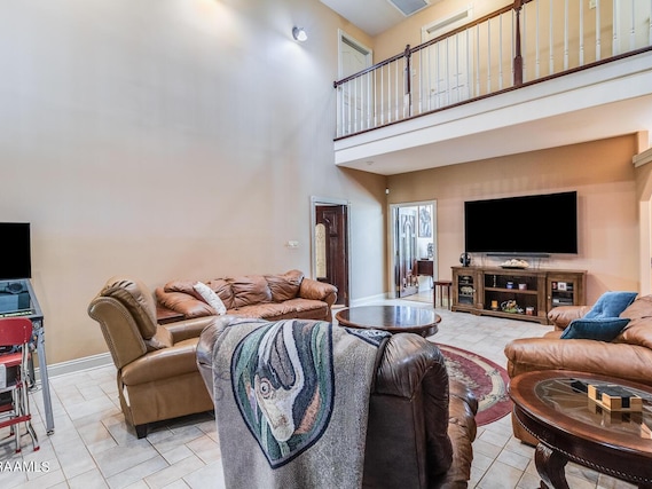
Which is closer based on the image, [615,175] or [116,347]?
[116,347]

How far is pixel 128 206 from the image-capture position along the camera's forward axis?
3.83 metres

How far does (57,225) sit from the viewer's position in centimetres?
336

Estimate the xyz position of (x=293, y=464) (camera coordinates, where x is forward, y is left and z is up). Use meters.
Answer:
(1.08, 0.10, -0.70)

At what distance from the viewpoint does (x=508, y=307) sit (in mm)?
5643

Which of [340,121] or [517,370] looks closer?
[517,370]

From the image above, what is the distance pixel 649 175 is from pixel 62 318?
283 inches

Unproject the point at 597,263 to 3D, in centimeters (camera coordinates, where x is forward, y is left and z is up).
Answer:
(521, -400, -29)

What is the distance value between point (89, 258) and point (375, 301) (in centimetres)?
514

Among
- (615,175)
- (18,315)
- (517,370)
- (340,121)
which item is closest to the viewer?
(517,370)

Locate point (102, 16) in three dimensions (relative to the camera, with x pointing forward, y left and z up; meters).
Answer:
(3.67, 2.49, 2.53)

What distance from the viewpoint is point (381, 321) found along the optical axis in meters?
3.16

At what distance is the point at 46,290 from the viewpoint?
10.8ft

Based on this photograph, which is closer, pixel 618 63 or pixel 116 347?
pixel 116 347

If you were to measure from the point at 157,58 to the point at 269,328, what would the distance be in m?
4.33

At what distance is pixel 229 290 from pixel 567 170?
5387 mm

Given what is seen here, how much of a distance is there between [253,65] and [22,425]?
4.99 m

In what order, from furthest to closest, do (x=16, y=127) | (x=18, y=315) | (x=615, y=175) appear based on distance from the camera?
(x=615, y=175) → (x=16, y=127) → (x=18, y=315)

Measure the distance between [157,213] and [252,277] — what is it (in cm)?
146

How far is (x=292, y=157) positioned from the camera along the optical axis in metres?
5.61

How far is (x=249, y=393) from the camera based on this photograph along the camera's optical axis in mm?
1135

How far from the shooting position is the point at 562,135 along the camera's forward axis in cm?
479

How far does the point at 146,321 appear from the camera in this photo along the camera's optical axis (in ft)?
7.46
